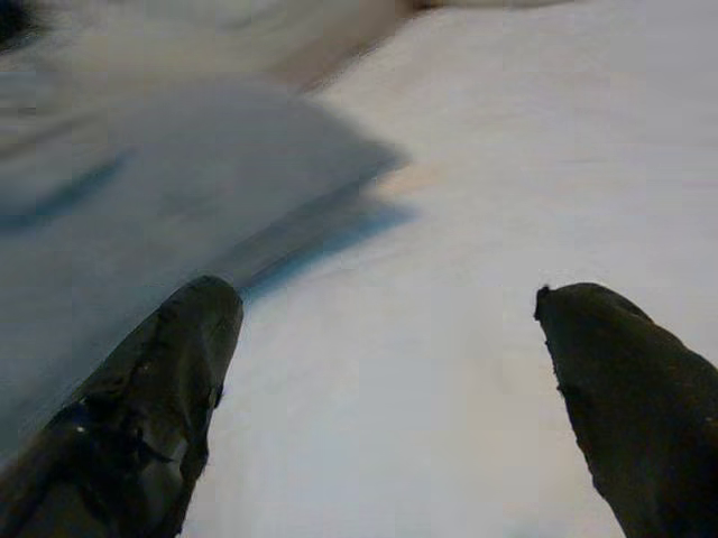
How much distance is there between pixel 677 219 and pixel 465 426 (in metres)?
0.270

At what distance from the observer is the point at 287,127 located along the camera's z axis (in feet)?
1.213

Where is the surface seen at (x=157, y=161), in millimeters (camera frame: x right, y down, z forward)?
(-146, -77, 335)

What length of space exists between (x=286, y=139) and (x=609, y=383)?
326 millimetres

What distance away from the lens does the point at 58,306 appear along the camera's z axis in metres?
0.272

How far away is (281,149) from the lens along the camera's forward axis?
1.171 ft

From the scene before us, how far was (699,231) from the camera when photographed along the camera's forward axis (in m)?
0.368

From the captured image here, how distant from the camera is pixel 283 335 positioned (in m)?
0.350

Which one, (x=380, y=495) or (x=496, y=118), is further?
(x=496, y=118)

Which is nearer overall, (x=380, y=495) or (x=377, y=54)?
(x=380, y=495)

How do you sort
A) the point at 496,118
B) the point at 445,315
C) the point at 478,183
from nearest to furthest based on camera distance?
the point at 445,315 < the point at 478,183 < the point at 496,118

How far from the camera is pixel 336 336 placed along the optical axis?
0.341 metres

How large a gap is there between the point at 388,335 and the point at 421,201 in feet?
0.568

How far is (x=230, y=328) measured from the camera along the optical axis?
97 mm

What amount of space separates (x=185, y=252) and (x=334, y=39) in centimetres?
62.7

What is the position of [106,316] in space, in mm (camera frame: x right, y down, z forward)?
(-152, 31, 278)

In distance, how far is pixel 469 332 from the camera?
0.326 m

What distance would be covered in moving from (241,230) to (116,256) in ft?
0.265

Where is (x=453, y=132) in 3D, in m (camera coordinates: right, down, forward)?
(0.119, -0.163, 0.557)

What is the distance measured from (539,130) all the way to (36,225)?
499 mm

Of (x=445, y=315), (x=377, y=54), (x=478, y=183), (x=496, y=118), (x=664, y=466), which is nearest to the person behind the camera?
(x=664, y=466)

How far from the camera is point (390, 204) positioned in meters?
0.459

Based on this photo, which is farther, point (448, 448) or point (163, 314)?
point (448, 448)
